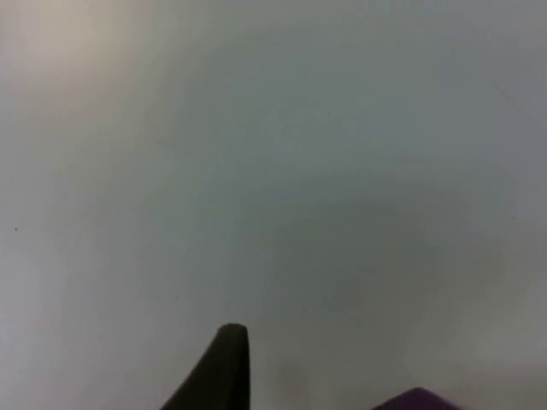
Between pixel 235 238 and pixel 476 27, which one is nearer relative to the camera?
pixel 235 238

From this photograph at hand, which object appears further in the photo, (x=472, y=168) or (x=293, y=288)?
(x=472, y=168)

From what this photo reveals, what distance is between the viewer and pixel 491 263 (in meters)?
0.24

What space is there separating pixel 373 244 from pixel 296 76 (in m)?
0.13

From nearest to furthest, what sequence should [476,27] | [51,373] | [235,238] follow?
[51,373]
[235,238]
[476,27]

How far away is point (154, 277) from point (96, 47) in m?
0.18

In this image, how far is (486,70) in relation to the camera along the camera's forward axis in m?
0.34

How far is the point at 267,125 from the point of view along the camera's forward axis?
11.45 inches

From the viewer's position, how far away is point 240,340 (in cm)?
10.7

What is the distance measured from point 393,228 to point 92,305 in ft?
0.45

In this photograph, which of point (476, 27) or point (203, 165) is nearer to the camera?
point (203, 165)

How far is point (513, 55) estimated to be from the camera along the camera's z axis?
34.8cm

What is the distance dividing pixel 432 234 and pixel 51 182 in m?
0.18

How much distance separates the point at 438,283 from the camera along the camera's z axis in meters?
0.23

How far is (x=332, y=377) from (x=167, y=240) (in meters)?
0.10

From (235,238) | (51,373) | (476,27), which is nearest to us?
(51,373)

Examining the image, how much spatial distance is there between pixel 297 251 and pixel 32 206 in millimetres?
125

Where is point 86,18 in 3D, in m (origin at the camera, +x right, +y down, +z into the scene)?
(-0.124, -0.135, 0.351)

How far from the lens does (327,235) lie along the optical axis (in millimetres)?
242

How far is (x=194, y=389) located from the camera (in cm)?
8.7

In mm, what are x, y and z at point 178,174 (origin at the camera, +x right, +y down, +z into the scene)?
(-48, -23, 263)

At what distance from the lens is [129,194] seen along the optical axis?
253mm

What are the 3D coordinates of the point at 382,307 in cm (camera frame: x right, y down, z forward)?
(4.6, 3.7, 21.9)
